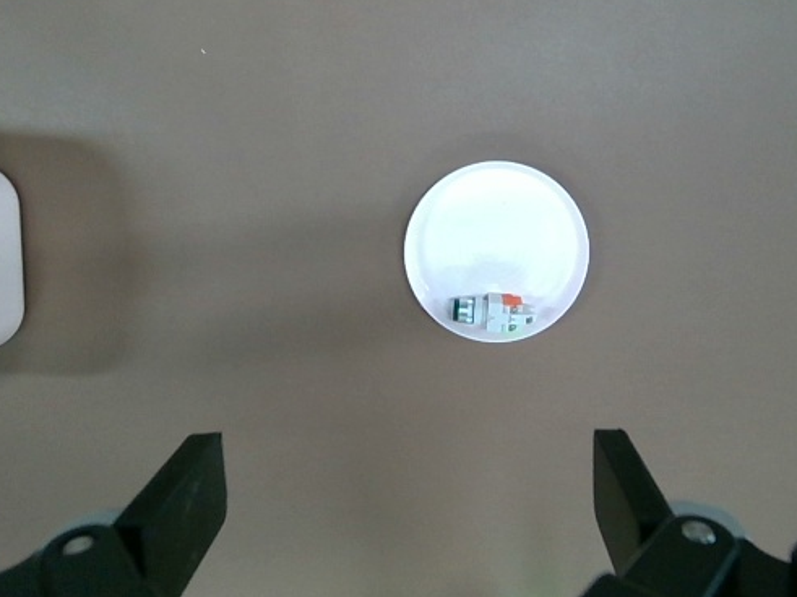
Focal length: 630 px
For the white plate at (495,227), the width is 18.5 centimetres.
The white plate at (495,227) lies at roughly 64.0 centimetres from the camera.
